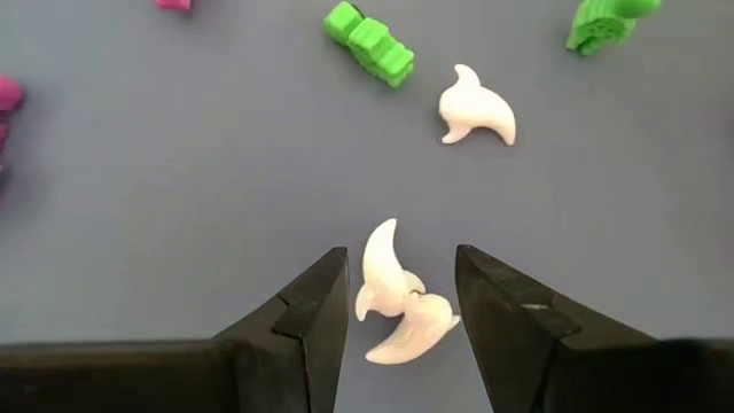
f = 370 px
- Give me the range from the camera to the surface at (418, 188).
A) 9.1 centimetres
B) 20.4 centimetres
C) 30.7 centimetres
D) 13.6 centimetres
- D) 13.6 centimetres
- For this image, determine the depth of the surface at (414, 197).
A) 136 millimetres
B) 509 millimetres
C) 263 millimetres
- A) 136 millimetres
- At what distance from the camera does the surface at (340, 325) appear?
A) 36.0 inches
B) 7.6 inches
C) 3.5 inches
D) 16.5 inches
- C) 3.5 inches
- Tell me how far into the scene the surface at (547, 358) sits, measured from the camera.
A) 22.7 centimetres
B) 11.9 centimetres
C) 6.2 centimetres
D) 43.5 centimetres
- C) 6.2 centimetres
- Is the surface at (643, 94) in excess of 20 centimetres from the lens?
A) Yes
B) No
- B) No
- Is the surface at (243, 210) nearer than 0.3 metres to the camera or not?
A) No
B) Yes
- B) Yes
